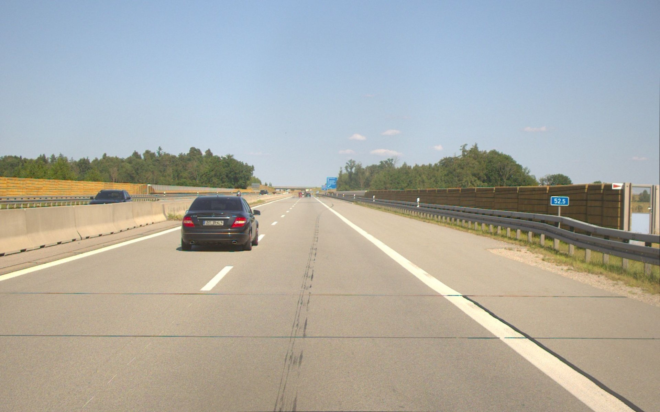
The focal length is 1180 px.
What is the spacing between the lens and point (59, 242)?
30.4 m

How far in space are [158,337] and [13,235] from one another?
50.9ft

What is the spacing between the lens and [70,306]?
14.9 metres

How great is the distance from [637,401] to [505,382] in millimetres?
1144

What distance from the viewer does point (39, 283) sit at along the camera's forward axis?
1816 cm

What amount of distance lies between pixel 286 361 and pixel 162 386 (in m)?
1.54

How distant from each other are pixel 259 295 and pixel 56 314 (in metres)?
3.54

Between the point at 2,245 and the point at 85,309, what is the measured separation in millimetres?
11586

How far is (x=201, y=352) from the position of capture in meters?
10.8

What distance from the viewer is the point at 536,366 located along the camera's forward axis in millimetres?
10223

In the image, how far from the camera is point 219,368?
9.87 m

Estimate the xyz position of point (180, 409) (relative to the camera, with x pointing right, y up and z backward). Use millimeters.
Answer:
(-1011, -1417, -8087)

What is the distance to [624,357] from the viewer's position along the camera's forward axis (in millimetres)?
10782

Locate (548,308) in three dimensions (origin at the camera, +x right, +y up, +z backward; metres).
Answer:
(2.84, -1.37, -15.20)

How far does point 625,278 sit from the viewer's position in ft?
70.8

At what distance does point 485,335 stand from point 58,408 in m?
5.58

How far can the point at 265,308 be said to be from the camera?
587 inches

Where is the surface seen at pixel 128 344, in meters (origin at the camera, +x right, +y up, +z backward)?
(-1.92, -1.37, -11.35)

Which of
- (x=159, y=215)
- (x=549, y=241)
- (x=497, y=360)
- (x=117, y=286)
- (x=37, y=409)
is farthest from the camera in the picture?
(x=159, y=215)

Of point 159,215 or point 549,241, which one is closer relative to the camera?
point 549,241

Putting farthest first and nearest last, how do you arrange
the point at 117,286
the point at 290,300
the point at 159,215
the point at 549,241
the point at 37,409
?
the point at 159,215
the point at 549,241
the point at 117,286
the point at 290,300
the point at 37,409

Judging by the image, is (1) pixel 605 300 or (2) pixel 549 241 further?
(2) pixel 549 241

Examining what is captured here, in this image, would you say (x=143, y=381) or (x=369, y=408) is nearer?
(x=369, y=408)
